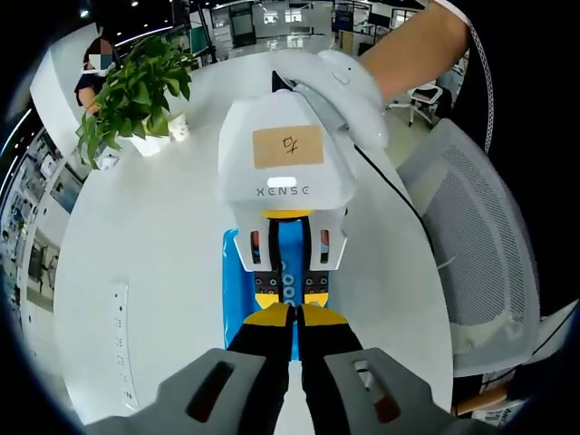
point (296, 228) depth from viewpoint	24.9 cm.
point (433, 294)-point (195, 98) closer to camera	Point (433, 294).
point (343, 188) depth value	7.0 cm.
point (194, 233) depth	30.5 cm.
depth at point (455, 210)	25.5 cm.
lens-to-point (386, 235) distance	28.5 cm.
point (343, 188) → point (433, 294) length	28.8 cm.
